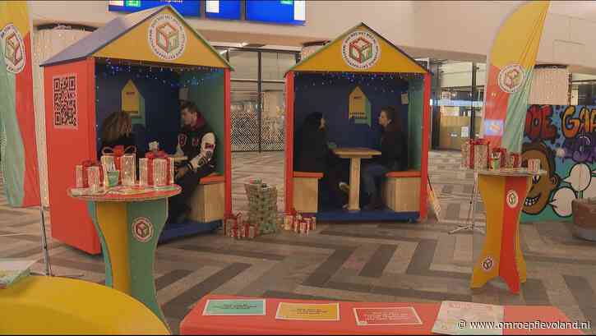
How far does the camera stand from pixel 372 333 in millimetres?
1499

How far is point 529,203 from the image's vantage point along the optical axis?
254 inches

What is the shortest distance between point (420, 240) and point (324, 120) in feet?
6.19

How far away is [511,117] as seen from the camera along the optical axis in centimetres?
451

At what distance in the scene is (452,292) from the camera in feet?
12.8

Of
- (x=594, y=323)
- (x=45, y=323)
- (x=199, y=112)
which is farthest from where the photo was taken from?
(x=199, y=112)

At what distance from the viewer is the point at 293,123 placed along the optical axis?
20.2ft

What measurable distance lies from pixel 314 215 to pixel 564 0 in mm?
7989

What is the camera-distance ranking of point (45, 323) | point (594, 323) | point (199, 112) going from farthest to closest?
point (199, 112) > point (594, 323) > point (45, 323)

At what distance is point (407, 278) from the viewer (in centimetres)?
425

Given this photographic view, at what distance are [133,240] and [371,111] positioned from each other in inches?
175

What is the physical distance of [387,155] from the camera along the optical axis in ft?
21.0

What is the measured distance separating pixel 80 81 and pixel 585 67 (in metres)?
11.7

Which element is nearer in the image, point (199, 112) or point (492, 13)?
point (199, 112)

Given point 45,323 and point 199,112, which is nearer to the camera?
point 45,323

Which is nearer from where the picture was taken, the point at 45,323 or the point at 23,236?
the point at 45,323

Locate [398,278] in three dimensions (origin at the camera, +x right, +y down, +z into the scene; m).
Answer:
(0.81, 0.89, 4.25)

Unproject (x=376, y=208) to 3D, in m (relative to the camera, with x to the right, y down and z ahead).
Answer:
(0.97, 0.49, 6.43)

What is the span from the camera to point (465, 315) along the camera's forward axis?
1.63 metres

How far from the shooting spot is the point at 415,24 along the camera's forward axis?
9219mm

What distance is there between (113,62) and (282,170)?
6620 millimetres

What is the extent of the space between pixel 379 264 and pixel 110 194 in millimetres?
2501

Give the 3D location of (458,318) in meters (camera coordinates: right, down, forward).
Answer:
(0.49, 0.46, 1.59)
